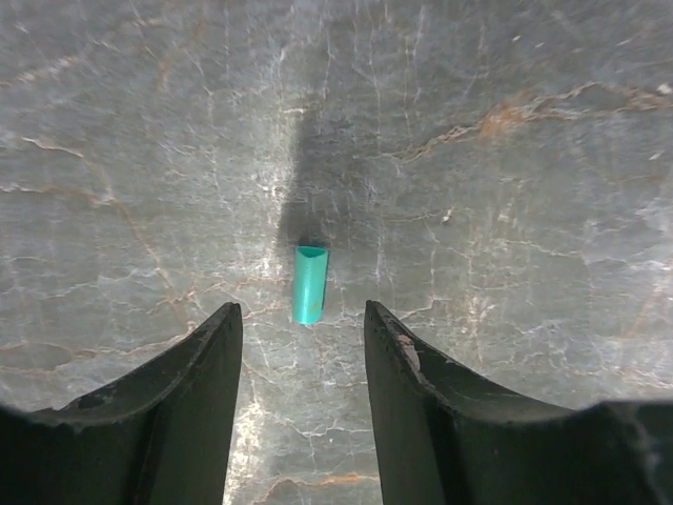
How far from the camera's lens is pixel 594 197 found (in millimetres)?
169

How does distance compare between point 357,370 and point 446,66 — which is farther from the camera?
point 357,370

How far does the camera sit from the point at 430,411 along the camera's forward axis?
0.066 meters

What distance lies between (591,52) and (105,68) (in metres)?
0.170

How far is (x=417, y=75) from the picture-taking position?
0.159 metres

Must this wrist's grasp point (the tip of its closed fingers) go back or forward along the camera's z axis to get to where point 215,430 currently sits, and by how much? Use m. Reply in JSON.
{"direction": "back", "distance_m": 0.053}

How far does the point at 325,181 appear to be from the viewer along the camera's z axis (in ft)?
0.572

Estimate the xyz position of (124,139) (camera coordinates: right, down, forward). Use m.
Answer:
(-0.084, -0.045, 0.174)

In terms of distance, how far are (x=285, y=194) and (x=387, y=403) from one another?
0.101 meters

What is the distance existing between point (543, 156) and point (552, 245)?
3.4 cm

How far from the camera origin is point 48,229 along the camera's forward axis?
0.624ft

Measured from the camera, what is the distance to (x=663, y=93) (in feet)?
0.512

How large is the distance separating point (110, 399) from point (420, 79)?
138mm

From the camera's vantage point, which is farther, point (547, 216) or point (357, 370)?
point (357, 370)

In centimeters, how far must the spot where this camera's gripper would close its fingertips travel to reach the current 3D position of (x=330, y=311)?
4.6

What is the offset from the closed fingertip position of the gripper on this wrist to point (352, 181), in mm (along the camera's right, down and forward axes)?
(17, -46, 25)

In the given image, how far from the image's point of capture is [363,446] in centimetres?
21.7

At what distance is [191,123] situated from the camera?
0.170 meters

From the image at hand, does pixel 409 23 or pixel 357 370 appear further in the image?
pixel 357 370

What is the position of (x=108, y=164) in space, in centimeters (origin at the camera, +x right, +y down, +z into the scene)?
(-9.2, -3.6, 17.8)

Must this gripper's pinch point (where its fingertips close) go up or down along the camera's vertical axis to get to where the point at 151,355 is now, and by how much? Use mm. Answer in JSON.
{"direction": "down", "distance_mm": 29}

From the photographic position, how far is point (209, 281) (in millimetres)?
193

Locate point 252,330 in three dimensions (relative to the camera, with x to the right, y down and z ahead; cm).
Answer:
(-3.7, 3.5, 20.0)

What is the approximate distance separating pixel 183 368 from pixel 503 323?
0.141 m

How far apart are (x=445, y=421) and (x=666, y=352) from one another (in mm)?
175
